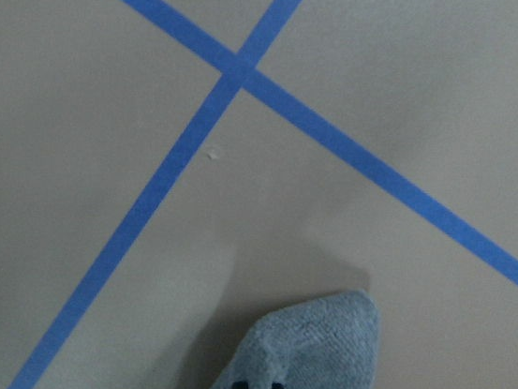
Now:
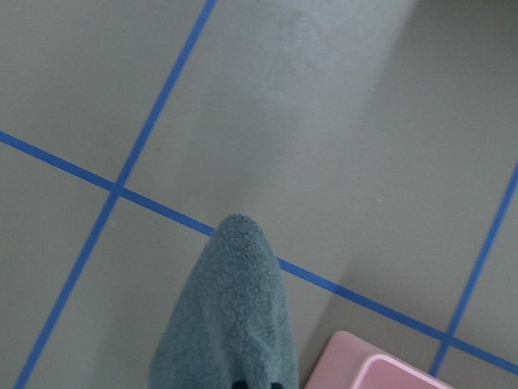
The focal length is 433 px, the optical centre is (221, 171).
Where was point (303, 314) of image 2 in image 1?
out of view
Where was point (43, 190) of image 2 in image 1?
[62, 44]
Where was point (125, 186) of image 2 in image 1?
[256, 67]
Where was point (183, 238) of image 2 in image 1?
[362, 210]
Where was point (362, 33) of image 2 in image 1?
out of view
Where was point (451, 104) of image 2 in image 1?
out of view
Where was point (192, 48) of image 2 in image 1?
out of view
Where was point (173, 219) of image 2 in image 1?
[351, 166]
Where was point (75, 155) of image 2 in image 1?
out of view
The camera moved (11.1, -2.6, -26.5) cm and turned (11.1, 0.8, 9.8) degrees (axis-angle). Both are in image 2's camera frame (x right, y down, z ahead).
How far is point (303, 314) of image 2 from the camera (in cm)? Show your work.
Same point in image 1: out of view, so can't triangulate
Depth ~ 47.1 cm
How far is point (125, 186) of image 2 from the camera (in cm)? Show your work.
Same point in image 1: (256, 67)
Lens distortion: small
Corrected for the turn = (256, 67) rotated by (-11.1, -0.8, -9.8) degrees = (238, 149)
Parallax in x = 238 - 125 = 113 px
Pixels from centre = 238 - 221 = 17 px
Depth = (focal length * move right - pixels from centre * move ahead) / parallax = (433 * 11.1 - 17 * (-26.5)) / 113 = (4806.3 - (-450.5)) / 113 = 5256.8 / 113 = 46.5 cm
